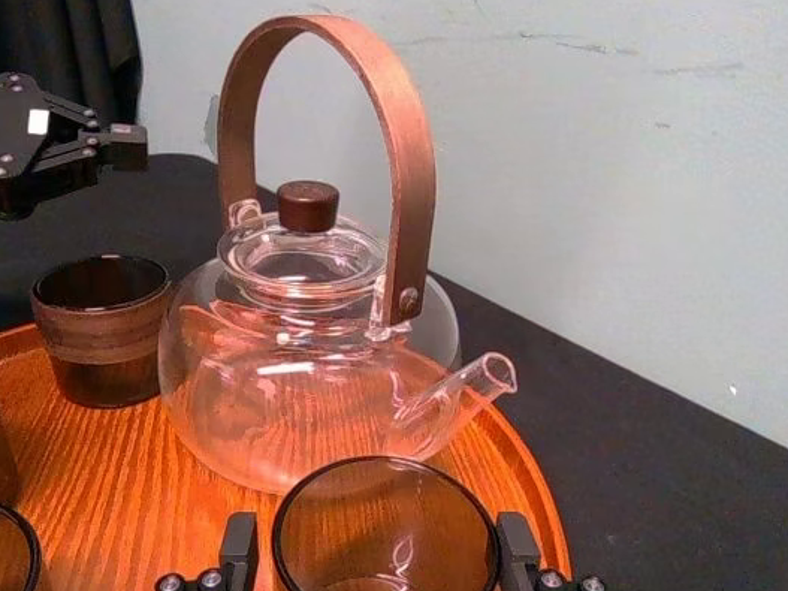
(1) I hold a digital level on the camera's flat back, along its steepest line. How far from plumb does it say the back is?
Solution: 25°
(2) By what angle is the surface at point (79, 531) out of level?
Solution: 1°
